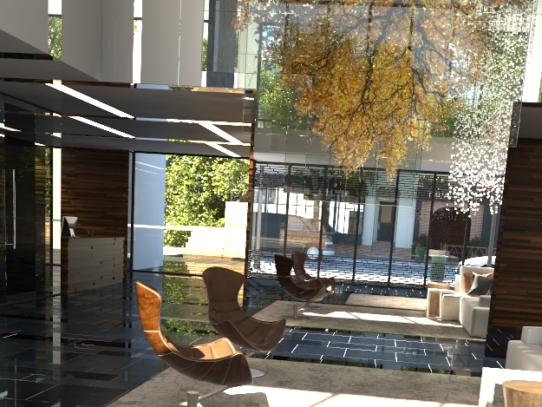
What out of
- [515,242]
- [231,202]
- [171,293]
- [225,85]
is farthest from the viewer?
[231,202]

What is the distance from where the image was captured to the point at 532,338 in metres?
6.52

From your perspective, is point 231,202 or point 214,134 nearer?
point 214,134

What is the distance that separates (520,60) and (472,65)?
1.49ft

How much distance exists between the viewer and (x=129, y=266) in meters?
18.4

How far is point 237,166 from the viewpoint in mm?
18168

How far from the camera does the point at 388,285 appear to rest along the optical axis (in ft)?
28.0

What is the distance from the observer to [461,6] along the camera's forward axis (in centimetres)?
763

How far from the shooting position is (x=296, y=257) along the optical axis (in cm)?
872

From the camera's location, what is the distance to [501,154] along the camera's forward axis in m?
8.41

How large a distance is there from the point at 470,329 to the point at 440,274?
713 millimetres

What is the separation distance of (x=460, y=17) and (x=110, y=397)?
488cm

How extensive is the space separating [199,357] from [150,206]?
13601 mm

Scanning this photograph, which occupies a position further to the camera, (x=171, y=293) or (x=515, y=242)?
(x=171, y=293)

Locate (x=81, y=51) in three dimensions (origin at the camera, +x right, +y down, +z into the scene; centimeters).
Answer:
(-200, -155, 859)

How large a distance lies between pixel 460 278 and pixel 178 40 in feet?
13.6

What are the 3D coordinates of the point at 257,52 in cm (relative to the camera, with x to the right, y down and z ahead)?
(-12, -144, 792)

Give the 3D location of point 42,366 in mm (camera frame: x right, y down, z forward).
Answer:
(-1990, 1398, 6418)

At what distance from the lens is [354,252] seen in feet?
28.3

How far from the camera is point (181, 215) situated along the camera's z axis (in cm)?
1834

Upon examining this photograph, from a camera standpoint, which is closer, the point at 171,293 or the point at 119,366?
the point at 119,366

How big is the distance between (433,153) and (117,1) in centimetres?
391

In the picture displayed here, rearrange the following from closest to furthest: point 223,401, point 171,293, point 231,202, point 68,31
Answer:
1. point 223,401
2. point 68,31
3. point 171,293
4. point 231,202
